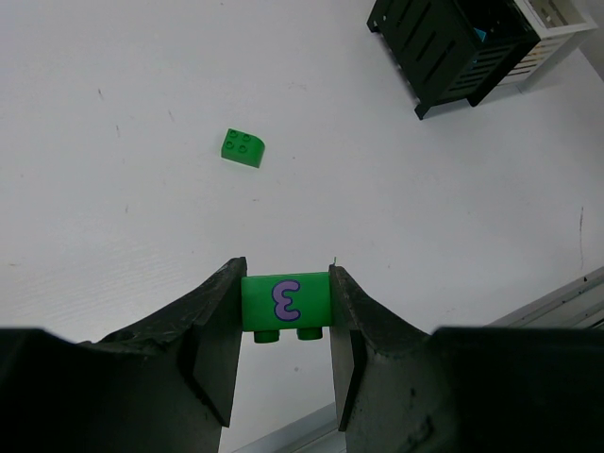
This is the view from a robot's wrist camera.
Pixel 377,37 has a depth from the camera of 573 mm.
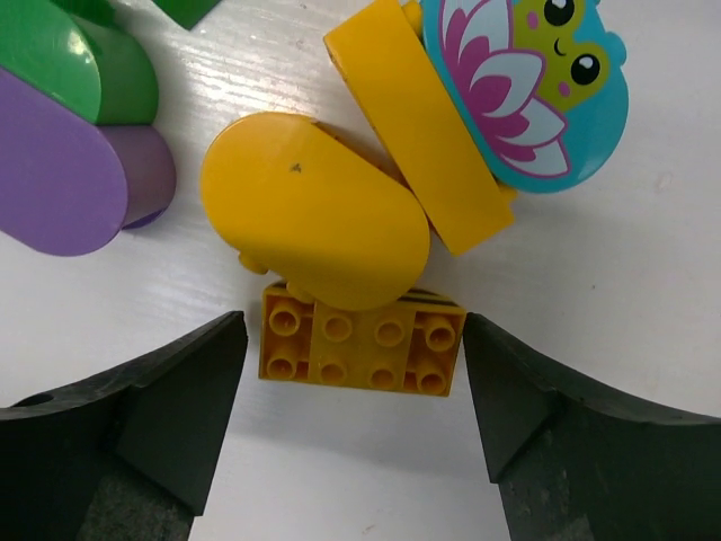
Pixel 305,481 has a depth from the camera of 178 mm.
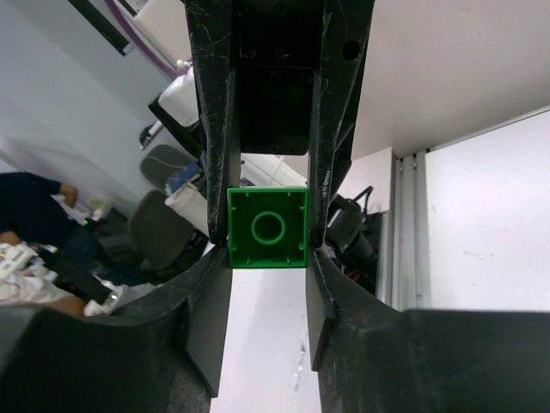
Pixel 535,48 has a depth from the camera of 561 mm.
